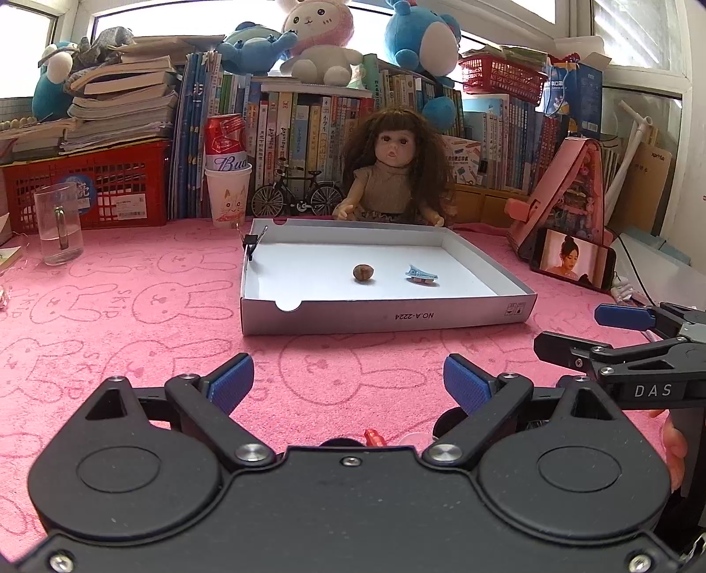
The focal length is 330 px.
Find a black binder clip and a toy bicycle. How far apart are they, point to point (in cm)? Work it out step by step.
Black binder clip: at (251, 241), depth ≈ 35.6 cm
Toy bicycle: at (270, 199), depth ≈ 56.2 cm
Gap in the image plane ≈ 10.3 cm
Depth gap = 56.2 - 35.6 = 20.6 cm
Distance = sqrt(gap in the image plane^2 + depth gap^2) = sqrt(10.3^2 + 20.6^2) = 23.0 cm
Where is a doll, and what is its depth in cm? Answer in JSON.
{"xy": [396, 164], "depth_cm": 50.6}
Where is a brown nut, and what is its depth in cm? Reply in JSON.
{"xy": [364, 271], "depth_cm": 36.7}
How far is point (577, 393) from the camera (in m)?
0.08
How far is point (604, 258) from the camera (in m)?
0.45
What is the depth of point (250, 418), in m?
0.18
